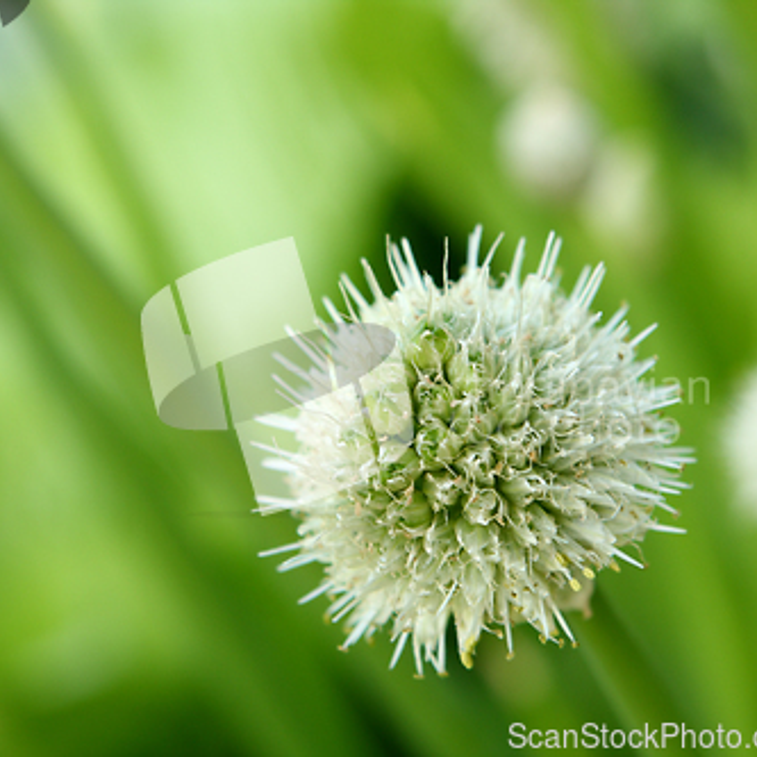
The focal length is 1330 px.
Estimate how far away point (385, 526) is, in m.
0.147
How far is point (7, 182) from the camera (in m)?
0.176
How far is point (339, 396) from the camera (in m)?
0.150
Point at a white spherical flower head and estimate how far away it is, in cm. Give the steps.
Location: (485, 458)
Edge pixels: (344, 644), (603, 271)
Apparent size = sqrt((603 - 344)^2 + (644 - 271)^2) = 454 px
Actual size: about 5.0 cm
Distance = focal length * actual size / apparent size = 1330 * 5.0 / 454 = 14.6 cm
